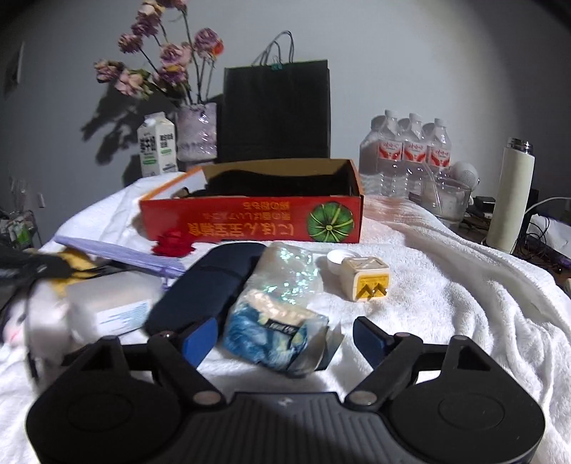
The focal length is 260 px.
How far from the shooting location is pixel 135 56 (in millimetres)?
580

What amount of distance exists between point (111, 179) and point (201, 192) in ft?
2.057

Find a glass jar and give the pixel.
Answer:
(445, 203)

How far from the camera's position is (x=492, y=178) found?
524 mm

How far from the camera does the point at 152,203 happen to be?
351 mm

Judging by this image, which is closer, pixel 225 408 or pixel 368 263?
pixel 225 408

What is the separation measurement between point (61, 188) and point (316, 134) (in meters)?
1.256

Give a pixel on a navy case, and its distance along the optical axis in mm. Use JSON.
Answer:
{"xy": [203, 286], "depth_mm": 210}

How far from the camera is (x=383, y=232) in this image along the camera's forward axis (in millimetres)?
348

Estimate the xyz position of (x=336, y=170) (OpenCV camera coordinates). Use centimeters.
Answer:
(9.8, -16.9, 49.1)

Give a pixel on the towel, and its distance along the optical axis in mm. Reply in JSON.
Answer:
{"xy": [463, 286], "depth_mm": 245}

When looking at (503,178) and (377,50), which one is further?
(377,50)

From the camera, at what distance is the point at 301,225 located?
0.328 m

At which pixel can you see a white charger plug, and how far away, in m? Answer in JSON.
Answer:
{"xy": [365, 278], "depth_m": 0.230}

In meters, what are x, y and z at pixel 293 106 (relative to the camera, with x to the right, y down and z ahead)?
(0.018, -0.320, 0.502)

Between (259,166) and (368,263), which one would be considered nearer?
(368,263)

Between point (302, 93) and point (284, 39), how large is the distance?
8.25 inches

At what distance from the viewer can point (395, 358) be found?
0.074m

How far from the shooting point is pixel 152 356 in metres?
0.074

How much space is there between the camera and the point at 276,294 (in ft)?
0.616

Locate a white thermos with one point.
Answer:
(511, 200)

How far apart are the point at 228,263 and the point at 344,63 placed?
0.577 m

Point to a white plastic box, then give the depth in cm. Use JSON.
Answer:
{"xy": [111, 303], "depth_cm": 17.4}
